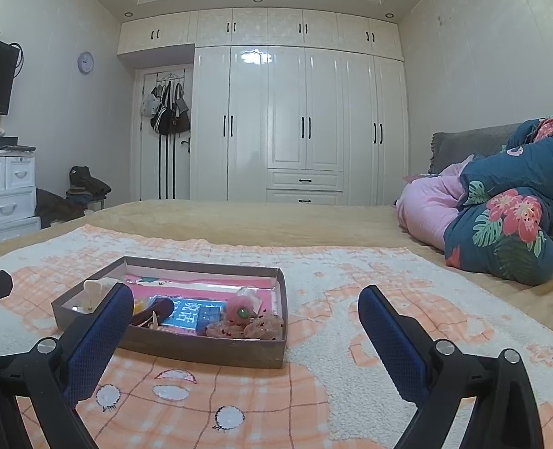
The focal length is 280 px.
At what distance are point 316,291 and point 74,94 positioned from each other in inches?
106.99

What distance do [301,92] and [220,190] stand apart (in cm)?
133.4

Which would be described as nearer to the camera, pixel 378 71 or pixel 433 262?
pixel 433 262

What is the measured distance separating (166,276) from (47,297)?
22.8 cm

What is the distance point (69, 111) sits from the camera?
1852mm

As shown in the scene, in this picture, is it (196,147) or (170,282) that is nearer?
(170,282)

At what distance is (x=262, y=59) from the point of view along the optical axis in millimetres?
2568

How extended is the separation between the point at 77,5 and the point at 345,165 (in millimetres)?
3217

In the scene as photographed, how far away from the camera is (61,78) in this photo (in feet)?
5.33

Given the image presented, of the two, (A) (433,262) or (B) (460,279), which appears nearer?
(B) (460,279)

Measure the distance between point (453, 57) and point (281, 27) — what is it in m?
1.83

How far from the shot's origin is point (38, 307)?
29.3 centimetres

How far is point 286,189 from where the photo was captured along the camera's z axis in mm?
2829

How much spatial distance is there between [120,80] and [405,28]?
3.46 m

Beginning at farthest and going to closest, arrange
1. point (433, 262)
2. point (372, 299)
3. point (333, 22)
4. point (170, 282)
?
point (333, 22) → point (433, 262) → point (170, 282) → point (372, 299)

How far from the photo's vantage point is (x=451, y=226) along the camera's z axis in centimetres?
66.5

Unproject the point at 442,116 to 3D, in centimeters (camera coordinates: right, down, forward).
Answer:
(154.0, -94.4, 206.4)

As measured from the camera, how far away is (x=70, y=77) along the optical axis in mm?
1754

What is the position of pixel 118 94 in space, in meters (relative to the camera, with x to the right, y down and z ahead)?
(-1.868, -1.574, 2.693)

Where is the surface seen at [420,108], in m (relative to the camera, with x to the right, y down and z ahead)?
(1.533, -1.160, 2.433)

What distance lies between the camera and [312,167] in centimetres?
280.0

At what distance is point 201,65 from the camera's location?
2.55 meters

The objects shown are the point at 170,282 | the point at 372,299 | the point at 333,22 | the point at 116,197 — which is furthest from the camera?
the point at 116,197
